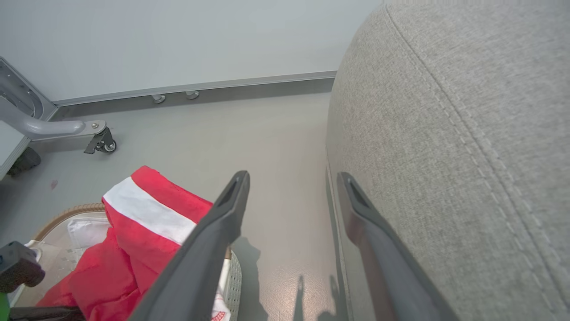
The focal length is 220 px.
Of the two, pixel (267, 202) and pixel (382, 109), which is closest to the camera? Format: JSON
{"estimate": "pixel (382, 109)"}
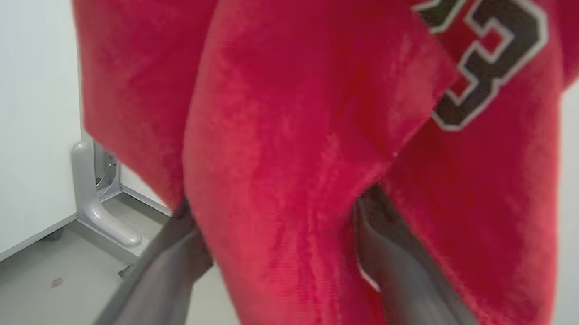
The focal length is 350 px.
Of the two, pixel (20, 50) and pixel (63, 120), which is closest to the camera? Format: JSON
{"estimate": "pixel (20, 50)"}
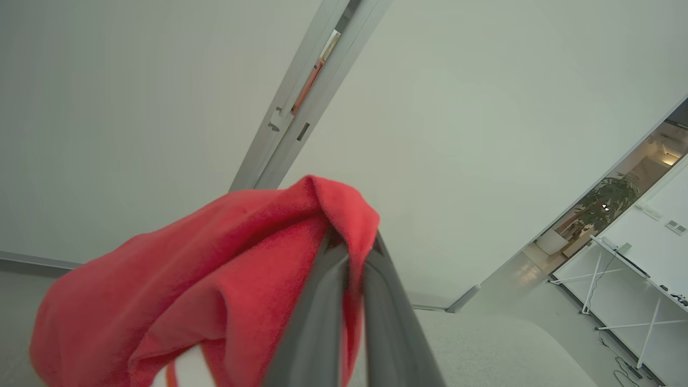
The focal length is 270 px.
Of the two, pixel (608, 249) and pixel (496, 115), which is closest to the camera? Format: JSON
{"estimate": "pixel (496, 115)"}
